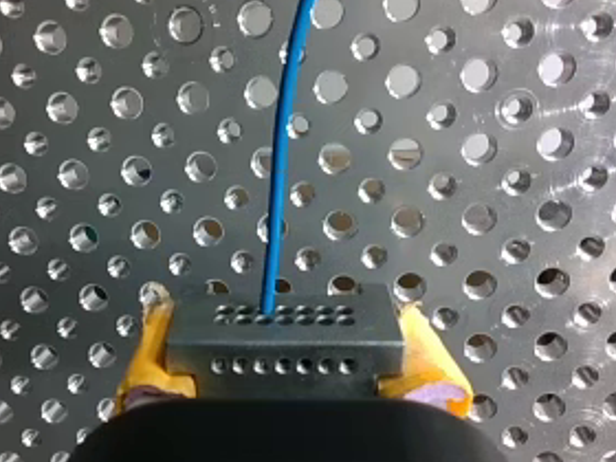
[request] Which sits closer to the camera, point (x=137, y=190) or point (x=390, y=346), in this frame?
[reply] Point (x=390, y=346)
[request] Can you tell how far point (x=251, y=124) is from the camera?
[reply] 0.192 meters
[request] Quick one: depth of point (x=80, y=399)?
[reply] 0.219 meters
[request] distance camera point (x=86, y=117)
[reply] 0.195 meters
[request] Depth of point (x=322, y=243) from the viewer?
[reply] 0.199 meters
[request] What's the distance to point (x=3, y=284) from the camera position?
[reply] 0.211 meters
